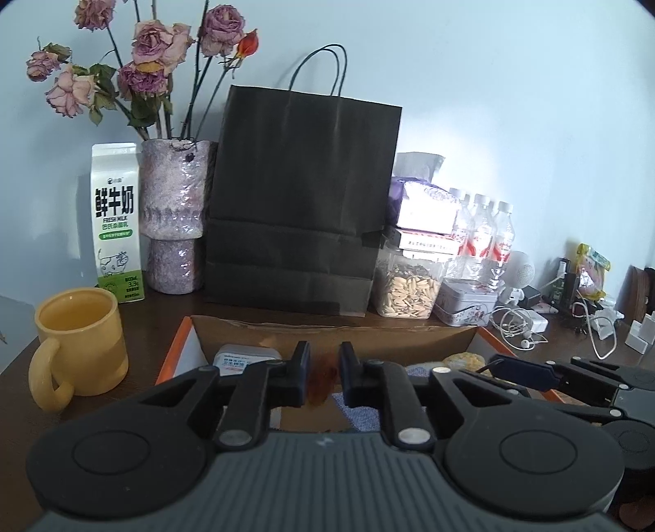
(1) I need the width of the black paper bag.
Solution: 9.9 in
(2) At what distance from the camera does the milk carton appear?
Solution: 13.6 in
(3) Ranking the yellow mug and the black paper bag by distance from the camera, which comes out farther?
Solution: the black paper bag
